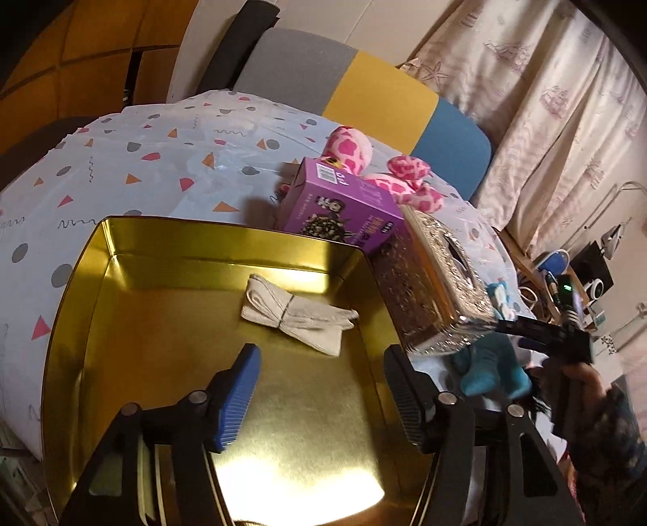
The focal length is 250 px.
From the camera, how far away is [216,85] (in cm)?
71.1

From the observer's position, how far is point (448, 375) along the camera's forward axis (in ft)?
0.948

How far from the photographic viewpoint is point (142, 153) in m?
0.289

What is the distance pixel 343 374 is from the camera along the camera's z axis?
22.4 cm

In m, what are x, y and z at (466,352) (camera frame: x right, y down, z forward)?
(0.208, 0.101, 0.304)

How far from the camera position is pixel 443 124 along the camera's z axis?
2.519 ft

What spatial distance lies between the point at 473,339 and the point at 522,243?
1.246 metres

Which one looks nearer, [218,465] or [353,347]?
[218,465]

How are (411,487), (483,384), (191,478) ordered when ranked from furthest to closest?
(483,384), (411,487), (191,478)

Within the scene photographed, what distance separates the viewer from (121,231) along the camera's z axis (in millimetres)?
172

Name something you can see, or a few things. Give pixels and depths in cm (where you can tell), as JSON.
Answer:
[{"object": "purple carton", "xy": [344, 206], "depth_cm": 23.5}, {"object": "gold tin tray", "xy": [81, 323]}, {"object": "folded beige cloth", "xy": [297, 319], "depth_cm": 21.5}]

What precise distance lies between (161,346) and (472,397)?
1.259ft

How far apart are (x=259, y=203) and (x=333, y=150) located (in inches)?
4.94

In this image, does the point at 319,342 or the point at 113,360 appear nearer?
the point at 113,360

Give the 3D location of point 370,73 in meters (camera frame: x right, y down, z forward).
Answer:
(0.185, -0.781, 0.670)

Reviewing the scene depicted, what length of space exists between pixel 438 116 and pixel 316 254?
0.931 meters

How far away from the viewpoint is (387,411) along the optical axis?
21.2 centimetres

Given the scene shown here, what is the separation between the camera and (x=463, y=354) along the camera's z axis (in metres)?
0.303
